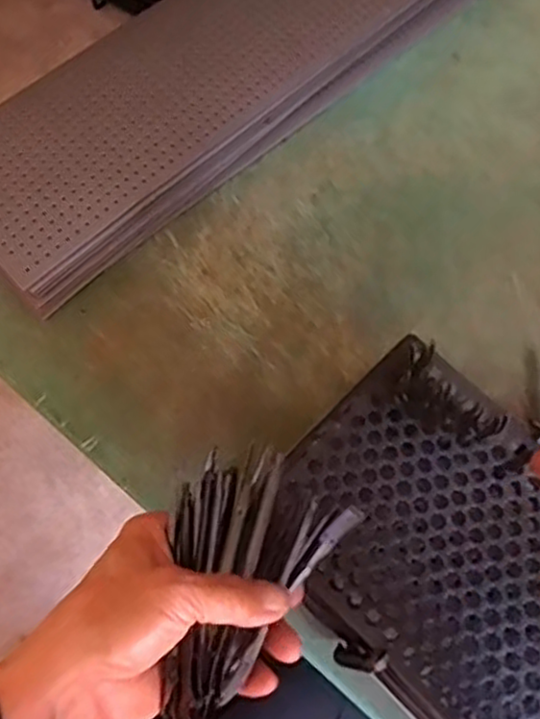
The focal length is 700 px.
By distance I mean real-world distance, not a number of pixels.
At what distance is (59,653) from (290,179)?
0.383 meters

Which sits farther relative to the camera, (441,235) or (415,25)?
(415,25)

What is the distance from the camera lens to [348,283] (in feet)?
1.703

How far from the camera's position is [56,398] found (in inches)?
18.47

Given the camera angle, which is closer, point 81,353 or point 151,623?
point 151,623

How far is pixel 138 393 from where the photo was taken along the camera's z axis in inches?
18.65

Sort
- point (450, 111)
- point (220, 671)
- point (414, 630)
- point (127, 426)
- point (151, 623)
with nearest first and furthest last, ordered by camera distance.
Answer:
point (151, 623)
point (220, 671)
point (414, 630)
point (127, 426)
point (450, 111)

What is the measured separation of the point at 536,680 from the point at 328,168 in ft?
1.211

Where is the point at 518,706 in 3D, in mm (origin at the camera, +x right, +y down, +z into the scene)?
(116, 162, 355)

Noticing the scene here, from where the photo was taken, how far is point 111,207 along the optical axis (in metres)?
0.487

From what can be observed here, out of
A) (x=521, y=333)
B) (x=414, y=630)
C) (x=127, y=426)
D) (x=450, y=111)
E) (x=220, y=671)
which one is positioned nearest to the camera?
(x=220, y=671)

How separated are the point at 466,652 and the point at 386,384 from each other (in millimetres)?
138

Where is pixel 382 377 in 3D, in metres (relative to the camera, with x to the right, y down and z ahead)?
(0.064, 0.009, 0.407)

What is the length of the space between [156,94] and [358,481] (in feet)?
1.047

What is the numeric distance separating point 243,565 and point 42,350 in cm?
22.8

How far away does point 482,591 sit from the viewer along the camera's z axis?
37.6 cm

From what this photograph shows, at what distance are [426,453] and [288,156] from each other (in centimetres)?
27.4

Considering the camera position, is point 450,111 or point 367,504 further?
point 450,111

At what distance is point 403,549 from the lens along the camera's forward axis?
14.88 inches

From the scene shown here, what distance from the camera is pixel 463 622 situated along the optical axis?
1.213ft

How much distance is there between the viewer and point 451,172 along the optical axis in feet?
1.843

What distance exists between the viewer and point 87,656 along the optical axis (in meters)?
0.281

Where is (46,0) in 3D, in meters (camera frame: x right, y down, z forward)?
(-0.458, -0.737, 1.361)
